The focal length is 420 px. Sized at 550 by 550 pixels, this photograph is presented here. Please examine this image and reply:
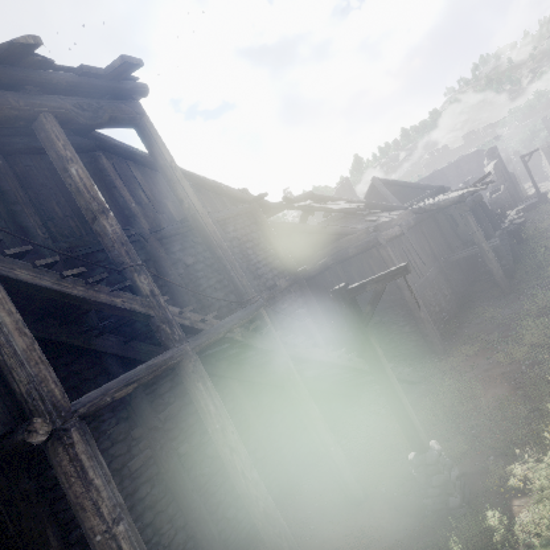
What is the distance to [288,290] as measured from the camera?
14.3m

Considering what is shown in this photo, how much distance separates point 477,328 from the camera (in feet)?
53.2

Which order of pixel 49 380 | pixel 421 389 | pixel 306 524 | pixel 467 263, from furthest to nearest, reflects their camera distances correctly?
pixel 467 263 > pixel 421 389 > pixel 306 524 > pixel 49 380

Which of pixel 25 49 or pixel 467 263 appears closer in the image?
pixel 25 49

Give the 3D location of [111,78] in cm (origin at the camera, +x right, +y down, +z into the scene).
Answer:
(-324, -393, 878)

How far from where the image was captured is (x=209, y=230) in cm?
948

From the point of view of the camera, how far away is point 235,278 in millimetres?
9500

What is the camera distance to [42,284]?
652 cm

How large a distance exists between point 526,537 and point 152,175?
11646mm

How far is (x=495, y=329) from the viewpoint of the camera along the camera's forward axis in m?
15.4

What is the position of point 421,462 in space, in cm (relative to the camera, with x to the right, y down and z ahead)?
(280, 357, 783)

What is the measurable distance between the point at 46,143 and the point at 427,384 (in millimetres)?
12324

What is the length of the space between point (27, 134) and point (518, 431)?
12799 millimetres

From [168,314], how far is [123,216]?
419 cm

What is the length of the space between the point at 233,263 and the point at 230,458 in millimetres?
4059

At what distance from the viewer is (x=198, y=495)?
9.11 metres

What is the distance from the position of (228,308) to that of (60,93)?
635cm

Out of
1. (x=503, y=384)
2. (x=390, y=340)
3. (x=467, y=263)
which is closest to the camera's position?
(x=503, y=384)

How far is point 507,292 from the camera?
724 inches

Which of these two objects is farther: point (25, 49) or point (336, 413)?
point (336, 413)

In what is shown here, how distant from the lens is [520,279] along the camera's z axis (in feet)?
64.0

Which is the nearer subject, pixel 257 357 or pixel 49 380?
pixel 49 380

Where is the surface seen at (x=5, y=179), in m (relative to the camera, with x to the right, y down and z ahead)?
(-5.38, -1.92, 8.91)
